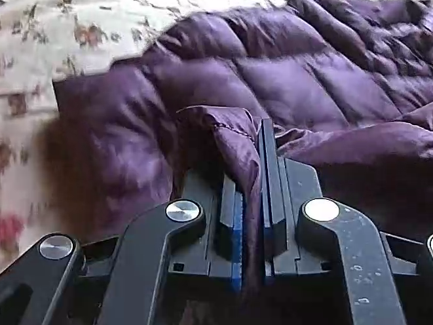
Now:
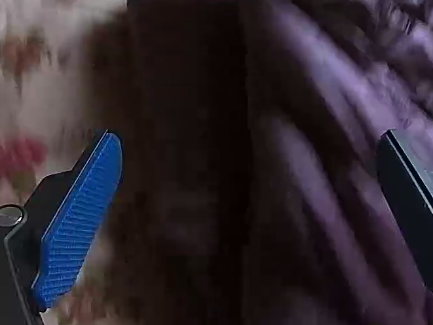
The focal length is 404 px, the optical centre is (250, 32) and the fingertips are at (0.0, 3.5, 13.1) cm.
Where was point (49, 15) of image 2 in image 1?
[10, 126]
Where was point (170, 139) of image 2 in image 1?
[113, 195]
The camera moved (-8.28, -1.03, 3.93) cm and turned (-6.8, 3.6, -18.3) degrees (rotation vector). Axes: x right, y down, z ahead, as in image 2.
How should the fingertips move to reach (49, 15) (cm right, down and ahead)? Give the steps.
Match in image 1: (10, 126)
Lens distortion: too large to triangulate
Estimated depth ≈ 18.3 cm
Right of the camera ≈ -10.0 cm
Down from the camera ≈ -0.8 cm
From the fingertips = (right, down, depth) - fingertips = (-10.0, -0.8, 18.3) - (0.0, 3.5, 13.1) = (-10.0, -4.3, 5.2) cm
Is that point where the fingertips would close? no
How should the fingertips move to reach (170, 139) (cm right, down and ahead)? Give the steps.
Match in image 1: (113, 195)
Lens distortion: too large to triangulate
Estimated depth ≈ 15.0 cm
Right of the camera ≈ -3.1 cm
Down from the camera ≈ 4.2 cm
From the fingertips = (right, down, depth) - fingertips = (-3.1, 4.2, 15.0) - (0.0, 3.5, 13.1) = (-3.1, 0.7, 1.9) cm
Is that point where the fingertips would close? no
